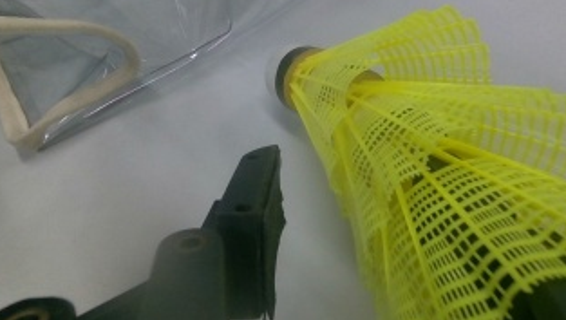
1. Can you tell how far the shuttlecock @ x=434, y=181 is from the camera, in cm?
7.6 cm.
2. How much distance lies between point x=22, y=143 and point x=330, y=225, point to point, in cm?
14.9 cm.
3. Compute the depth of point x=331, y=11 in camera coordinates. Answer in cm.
20.3 cm.
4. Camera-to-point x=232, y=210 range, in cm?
7.6 cm.
